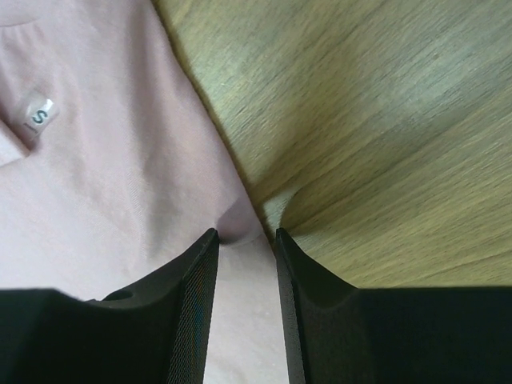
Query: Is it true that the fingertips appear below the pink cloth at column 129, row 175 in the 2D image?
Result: Yes.
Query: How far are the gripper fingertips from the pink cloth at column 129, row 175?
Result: About 6.3 centimetres from the pink cloth at column 129, row 175.
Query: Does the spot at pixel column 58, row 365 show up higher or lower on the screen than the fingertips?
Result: The spot at pixel column 58, row 365 is lower in the 2D image.
